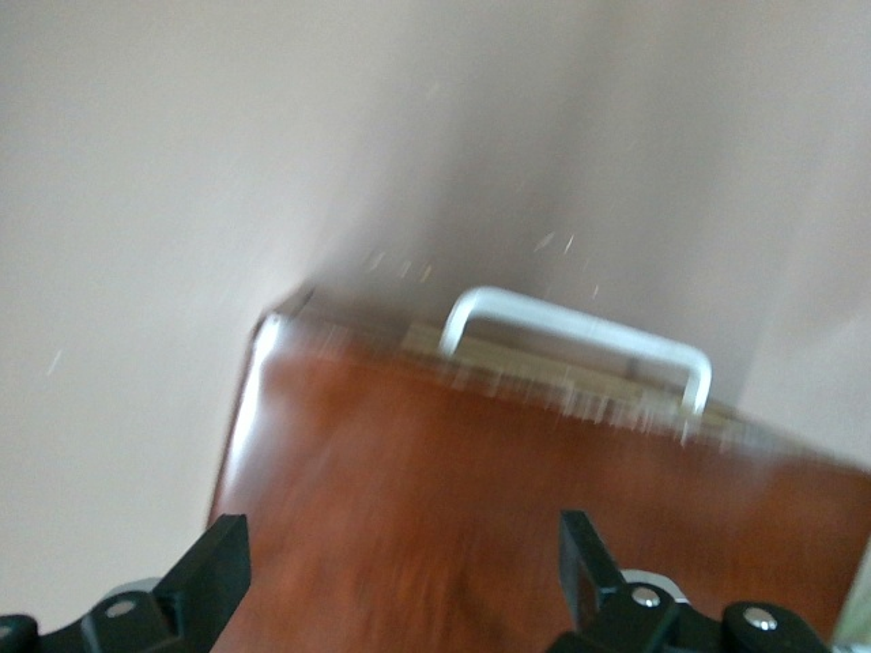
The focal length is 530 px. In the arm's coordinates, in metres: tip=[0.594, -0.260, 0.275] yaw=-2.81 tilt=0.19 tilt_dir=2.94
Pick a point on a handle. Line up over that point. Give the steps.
Handle: at (500, 305)
Going straight down, the gripper lands at: (390, 445)
Error right in the image ≈ 0.070 m
Error up in the image ≈ 0.050 m
Image right, in the arm's axes = (cos(yaw), sin(yaw)) = (cos(-2.81), sin(-2.81)) = (-0.946, -0.326)
Image up, in the arm's axes = (-sin(yaw), cos(yaw)) = (0.326, -0.946)
Move = error right · image right + error up · image up = 0.070 · (-0.946, -0.326) + 0.050 · (0.326, -0.946) = (-0.050, -0.070) m
New position = tip + move = (0.594, -0.260) + (-0.050, -0.070) = (0.544, -0.330) m
Length of the move = √((-0.050)² + (-0.070)²) = 0.086 m
Lined up already (within 0.02 m)? 0.086 ≥ 0.02, so no
